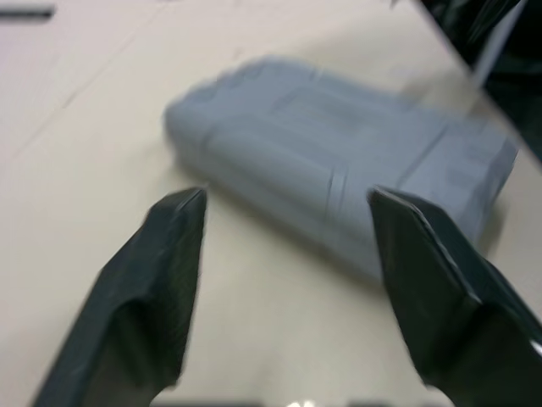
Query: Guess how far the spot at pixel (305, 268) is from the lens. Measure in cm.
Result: 17.9 cm.
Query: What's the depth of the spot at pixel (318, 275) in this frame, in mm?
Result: 176 mm.
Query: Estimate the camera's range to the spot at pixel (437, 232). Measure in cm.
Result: 6.5 cm.
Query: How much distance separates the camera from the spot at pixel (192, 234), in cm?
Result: 8.0 cm.
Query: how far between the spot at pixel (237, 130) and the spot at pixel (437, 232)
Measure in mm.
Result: 153 mm.
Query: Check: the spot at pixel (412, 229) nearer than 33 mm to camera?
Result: No.
